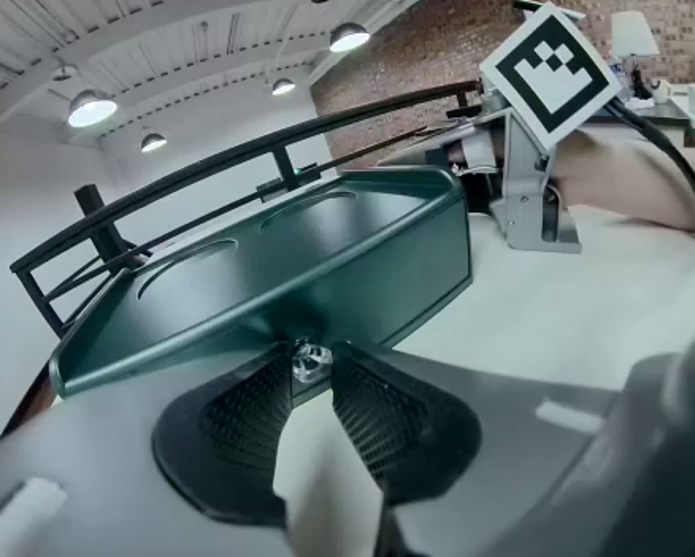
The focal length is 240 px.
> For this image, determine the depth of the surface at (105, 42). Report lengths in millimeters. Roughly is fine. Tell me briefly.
Around 813 mm.
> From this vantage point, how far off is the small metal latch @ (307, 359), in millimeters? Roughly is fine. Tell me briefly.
Maybe 112 mm.
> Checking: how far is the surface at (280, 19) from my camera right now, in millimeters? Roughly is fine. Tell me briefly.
Approximately 2035 mm.
